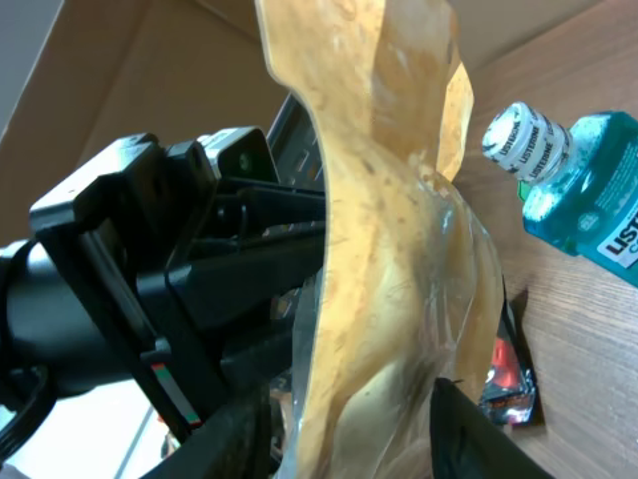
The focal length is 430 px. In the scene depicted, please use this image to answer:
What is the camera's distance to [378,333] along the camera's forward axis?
7.1cm

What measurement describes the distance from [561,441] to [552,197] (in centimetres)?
19.2

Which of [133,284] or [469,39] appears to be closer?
[133,284]

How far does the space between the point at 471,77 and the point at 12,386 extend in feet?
2.799

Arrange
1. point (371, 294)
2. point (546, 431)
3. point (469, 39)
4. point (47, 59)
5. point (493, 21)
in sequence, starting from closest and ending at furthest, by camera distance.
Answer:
point (371, 294)
point (546, 431)
point (493, 21)
point (469, 39)
point (47, 59)

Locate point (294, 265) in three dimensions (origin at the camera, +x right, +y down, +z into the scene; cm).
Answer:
(-0.7, 0.7, 12.5)

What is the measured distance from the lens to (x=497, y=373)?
0.358 meters

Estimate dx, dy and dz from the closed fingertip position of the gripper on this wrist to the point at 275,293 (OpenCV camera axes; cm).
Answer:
(-1.9, -1.9, 3.2)

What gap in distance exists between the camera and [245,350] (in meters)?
0.136

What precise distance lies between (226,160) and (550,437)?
0.988 feet

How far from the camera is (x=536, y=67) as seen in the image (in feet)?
1.911

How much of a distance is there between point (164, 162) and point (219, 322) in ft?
0.184

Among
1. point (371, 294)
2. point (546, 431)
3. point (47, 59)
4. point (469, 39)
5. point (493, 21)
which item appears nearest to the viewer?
point (371, 294)

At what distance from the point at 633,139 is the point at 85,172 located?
237 mm

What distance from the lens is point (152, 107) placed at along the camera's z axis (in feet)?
2.905

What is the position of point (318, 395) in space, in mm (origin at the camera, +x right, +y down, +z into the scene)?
(0, 25, 69)

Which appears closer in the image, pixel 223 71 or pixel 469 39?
pixel 469 39

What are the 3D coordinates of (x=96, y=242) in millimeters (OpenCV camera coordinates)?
(-58, 1, 116)

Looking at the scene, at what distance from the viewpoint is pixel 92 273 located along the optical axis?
120 millimetres

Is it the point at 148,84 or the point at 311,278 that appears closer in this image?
the point at 311,278

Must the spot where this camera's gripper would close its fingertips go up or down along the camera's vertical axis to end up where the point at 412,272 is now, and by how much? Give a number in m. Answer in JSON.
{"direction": "up", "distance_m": 0.029}

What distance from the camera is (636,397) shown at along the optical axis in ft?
0.848

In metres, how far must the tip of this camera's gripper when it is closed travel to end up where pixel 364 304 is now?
0.035

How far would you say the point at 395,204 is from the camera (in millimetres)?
76

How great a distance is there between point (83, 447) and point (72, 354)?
2.722 meters

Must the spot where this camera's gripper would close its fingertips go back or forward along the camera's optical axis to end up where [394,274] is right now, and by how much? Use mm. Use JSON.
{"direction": "back", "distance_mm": 23}

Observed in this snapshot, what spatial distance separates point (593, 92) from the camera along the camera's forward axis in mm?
439
